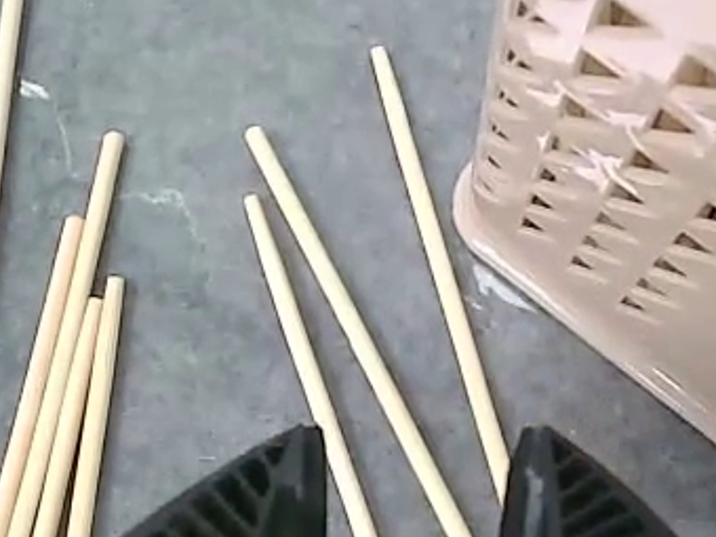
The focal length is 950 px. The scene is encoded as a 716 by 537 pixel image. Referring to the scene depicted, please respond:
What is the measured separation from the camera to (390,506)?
0.246 m

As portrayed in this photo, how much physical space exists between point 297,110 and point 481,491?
0.399ft

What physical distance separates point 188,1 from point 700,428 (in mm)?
193

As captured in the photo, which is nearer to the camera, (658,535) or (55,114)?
(658,535)

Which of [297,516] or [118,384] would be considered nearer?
[297,516]

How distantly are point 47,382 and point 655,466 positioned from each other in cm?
16.3

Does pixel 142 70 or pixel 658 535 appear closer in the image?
pixel 658 535

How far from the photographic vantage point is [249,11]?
0.292 meters

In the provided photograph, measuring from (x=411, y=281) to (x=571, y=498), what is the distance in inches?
6.09

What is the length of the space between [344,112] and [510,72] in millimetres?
105

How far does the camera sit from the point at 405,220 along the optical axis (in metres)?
0.271

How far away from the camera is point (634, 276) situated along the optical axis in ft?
0.688

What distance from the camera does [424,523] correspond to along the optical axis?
0.804 feet

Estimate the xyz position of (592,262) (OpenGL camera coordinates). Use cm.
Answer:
(5.5, 0.2, -22.0)

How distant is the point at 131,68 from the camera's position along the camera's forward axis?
0.942 feet

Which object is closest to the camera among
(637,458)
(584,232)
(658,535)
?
(658,535)

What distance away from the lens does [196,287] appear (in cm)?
26.6

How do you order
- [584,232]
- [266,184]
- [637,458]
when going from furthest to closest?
[266,184] → [637,458] → [584,232]

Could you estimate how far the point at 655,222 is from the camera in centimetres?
18.2

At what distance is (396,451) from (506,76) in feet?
0.363

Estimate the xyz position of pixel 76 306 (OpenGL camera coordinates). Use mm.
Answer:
(-76, -10, -262)

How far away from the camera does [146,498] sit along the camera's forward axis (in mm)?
249

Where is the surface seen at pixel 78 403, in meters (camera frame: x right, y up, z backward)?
(-0.073, -0.036, -0.253)
